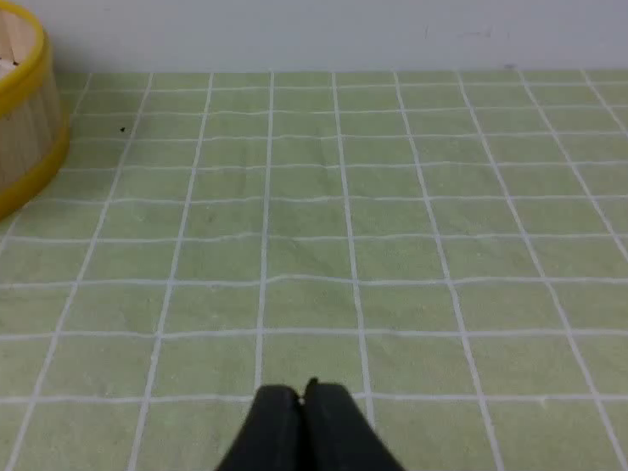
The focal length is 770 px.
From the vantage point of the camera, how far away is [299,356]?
351mm

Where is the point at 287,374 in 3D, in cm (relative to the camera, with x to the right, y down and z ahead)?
(-1.2, 6.2, 34.2)

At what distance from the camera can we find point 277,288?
393 millimetres

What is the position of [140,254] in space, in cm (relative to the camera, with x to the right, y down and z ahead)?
(-9.5, 1.0, 41.7)

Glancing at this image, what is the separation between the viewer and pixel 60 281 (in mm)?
396

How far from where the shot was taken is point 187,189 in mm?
472

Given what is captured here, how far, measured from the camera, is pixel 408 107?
0.57m

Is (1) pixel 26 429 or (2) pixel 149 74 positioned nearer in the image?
(1) pixel 26 429

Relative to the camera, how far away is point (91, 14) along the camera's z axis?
592 mm

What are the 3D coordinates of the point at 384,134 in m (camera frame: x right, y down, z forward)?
(0.049, -0.069, 0.533)

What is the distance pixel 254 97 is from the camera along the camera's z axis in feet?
1.91

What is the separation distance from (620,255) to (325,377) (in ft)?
0.59

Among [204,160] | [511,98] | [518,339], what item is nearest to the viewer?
[518,339]

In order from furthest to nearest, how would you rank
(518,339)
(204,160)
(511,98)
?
(511,98) → (204,160) → (518,339)

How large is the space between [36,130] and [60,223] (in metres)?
0.07

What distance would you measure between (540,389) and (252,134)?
0.28 metres

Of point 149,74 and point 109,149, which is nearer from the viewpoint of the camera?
point 109,149

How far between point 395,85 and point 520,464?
0.36 meters

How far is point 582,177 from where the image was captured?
0.48 meters

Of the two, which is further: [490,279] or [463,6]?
[463,6]

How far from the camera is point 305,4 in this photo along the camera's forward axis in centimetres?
58.8

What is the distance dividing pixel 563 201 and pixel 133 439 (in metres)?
0.28

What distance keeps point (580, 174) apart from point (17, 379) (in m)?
0.35
